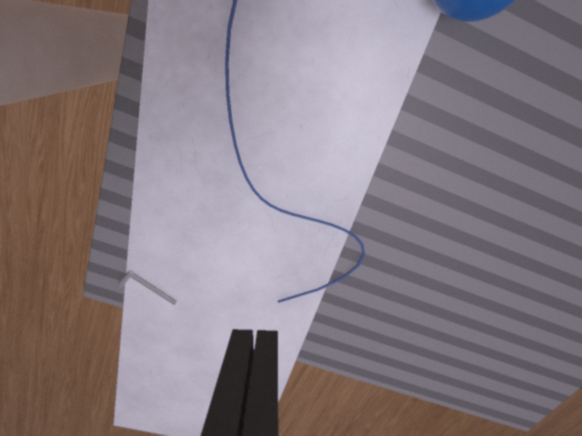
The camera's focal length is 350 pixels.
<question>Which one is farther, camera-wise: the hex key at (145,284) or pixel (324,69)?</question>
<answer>hex key at (145,284)</answer>
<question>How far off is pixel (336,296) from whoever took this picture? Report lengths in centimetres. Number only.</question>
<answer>39.1</answer>
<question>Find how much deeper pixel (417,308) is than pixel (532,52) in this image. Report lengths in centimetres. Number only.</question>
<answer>12.1</answer>
